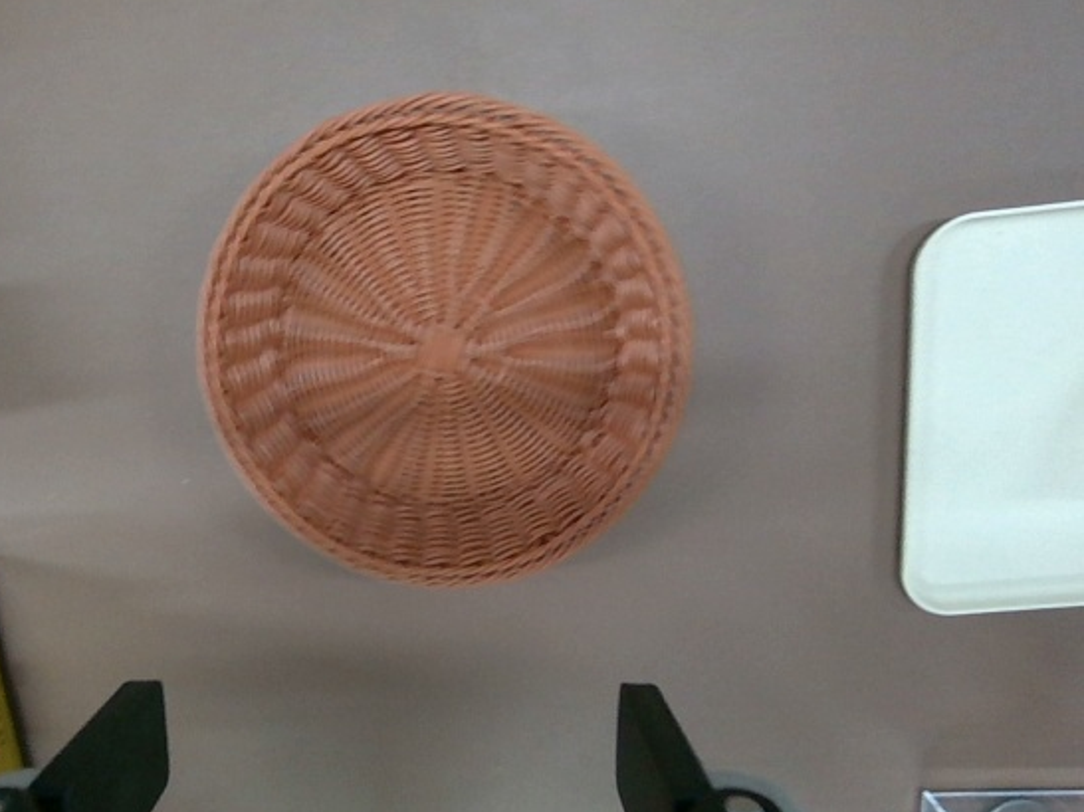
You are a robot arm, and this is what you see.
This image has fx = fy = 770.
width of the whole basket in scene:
0.289 m
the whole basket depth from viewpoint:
0.491 m
